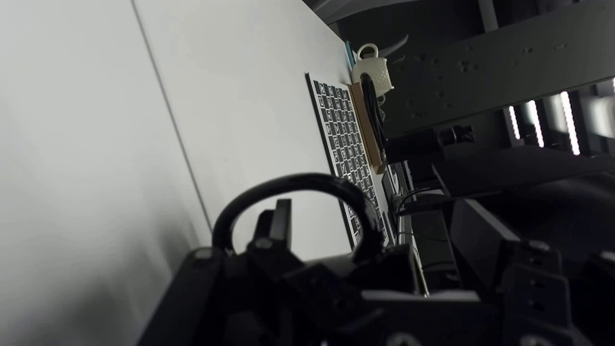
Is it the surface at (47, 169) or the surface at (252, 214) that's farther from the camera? the surface at (252, 214)
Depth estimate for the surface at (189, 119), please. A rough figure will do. 20 cm
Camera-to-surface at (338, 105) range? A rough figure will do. 60 cm
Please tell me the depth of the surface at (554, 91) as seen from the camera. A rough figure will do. 318 cm
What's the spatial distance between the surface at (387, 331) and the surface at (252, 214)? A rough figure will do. 17 cm
